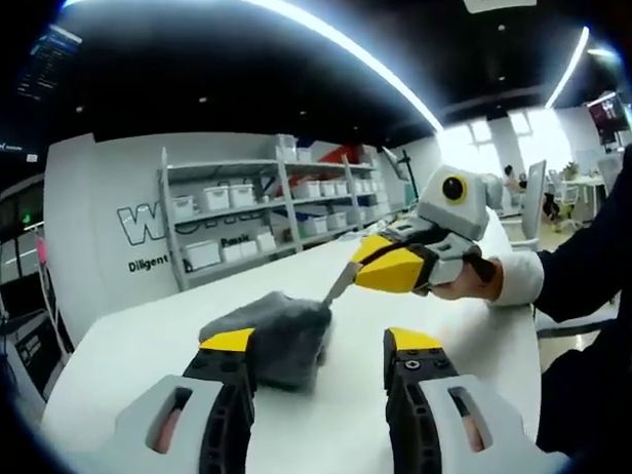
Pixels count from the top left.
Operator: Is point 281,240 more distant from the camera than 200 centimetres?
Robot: Yes.
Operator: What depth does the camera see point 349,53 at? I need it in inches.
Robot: ~76.7 inches.
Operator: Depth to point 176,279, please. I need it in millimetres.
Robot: ~2196 millimetres.
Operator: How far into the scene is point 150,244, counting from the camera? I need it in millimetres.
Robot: ~2020 millimetres.
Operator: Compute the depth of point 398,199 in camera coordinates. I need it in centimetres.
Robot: ~524.8 centimetres.
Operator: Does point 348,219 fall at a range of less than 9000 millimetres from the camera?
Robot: Yes.
